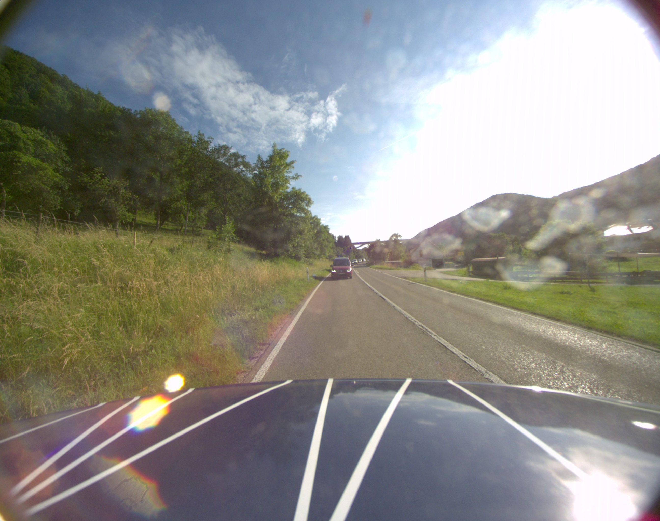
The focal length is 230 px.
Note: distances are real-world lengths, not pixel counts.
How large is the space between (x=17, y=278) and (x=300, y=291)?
861cm

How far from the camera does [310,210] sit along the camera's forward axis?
28.0 metres

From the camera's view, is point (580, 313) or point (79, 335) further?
point (580, 313)

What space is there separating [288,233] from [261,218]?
311cm

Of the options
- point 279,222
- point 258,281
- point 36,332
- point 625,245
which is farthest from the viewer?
point 625,245

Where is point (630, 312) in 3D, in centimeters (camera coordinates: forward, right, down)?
(796, 1026, 170)

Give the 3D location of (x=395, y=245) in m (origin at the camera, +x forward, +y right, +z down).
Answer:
(55.50, 15.45, -4.18)

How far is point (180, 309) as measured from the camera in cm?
618

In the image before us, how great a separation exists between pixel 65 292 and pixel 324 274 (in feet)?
68.6

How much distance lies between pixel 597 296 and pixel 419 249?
57.0m

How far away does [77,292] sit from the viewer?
188 inches

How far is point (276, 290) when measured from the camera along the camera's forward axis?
1218 cm

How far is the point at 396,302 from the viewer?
861 cm

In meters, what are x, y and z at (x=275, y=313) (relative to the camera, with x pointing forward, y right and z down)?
(6.87, -1.66, 1.49)

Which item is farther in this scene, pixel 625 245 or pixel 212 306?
pixel 625 245

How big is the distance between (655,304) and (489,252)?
180ft

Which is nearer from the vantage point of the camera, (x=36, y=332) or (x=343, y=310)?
(x=36, y=332)

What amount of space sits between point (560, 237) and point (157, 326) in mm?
55458

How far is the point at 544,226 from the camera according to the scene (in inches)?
1630

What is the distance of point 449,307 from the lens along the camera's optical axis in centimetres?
746

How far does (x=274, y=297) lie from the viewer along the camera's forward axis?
369 inches

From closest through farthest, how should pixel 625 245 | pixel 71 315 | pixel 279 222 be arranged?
pixel 71 315
pixel 279 222
pixel 625 245

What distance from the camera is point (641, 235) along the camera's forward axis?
65.3 metres
